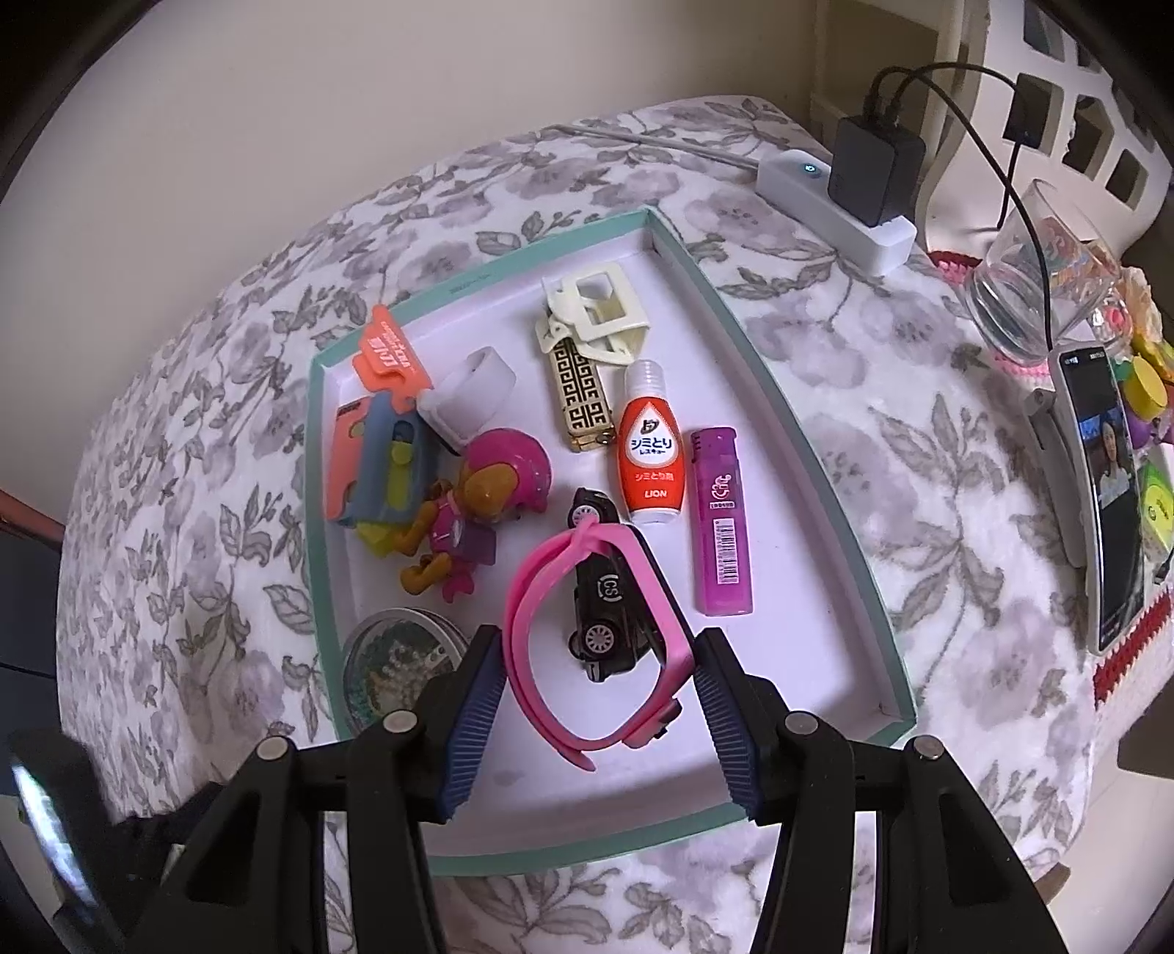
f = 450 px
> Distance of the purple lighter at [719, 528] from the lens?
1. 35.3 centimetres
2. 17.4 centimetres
2. 17.4 centimetres
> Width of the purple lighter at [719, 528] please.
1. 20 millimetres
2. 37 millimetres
1. 20 millimetres
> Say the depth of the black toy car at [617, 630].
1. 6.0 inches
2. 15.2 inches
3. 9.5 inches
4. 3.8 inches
1. 6.0 inches
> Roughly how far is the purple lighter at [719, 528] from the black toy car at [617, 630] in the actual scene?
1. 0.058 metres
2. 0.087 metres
1. 0.058 metres
